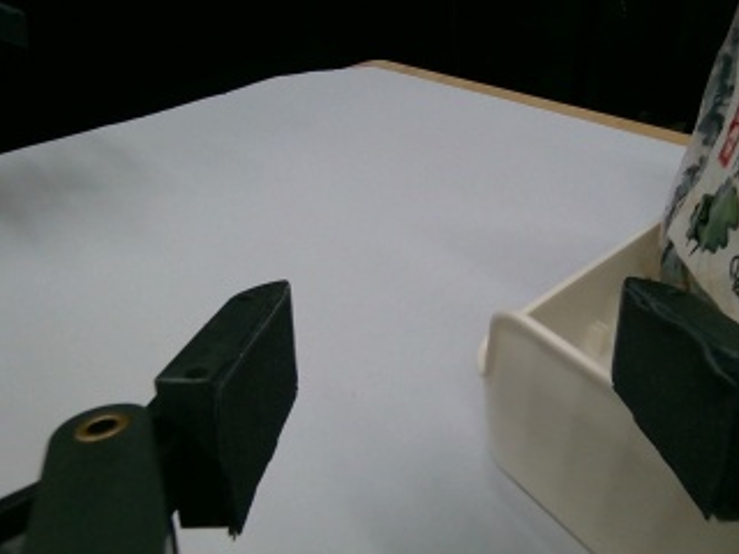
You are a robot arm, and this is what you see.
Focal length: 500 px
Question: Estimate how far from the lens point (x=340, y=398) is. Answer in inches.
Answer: 9.3

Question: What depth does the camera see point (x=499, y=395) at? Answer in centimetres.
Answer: 16.2

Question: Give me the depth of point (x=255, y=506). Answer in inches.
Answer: 7.8

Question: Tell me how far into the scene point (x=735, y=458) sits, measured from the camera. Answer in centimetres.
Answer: 6.3

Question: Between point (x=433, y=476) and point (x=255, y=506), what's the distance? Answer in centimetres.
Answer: 7.0

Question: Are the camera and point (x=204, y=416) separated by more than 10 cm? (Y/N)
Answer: N.

